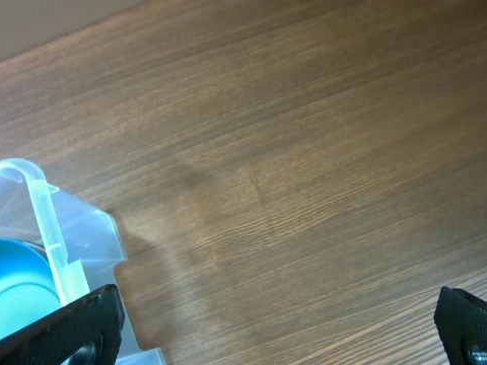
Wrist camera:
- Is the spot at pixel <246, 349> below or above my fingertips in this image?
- Below
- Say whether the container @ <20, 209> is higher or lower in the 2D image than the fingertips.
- Higher
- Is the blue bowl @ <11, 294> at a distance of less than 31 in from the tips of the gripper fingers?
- Yes
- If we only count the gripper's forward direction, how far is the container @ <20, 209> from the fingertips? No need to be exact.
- 8 in
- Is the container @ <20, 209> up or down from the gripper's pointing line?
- Down
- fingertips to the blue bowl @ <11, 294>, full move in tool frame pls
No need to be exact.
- 11 in left, 7 in down, 7 in forward
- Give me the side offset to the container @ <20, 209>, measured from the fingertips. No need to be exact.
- 10 in left
